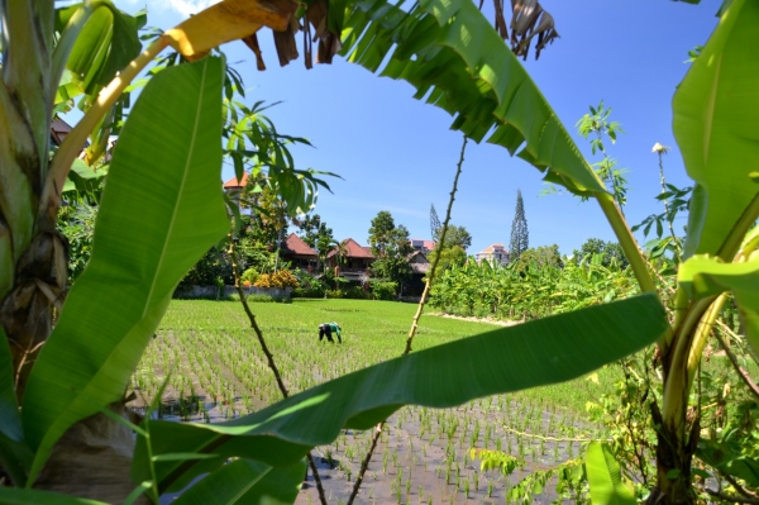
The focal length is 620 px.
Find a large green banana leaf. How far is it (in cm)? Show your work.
Position in the image: (413, 386)
Opposite edges: (132, 470), (663, 314)
Apparent size = √((663 - 132)² + (470 - 314)²) = 553 px
True size ≈ 163.1 cm
Depth = focal length · true size / apparent size = 620 · 163.1 / 553 = 182.9 cm
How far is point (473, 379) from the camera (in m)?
1.789
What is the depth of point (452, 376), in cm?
180.2
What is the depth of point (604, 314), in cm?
183.3
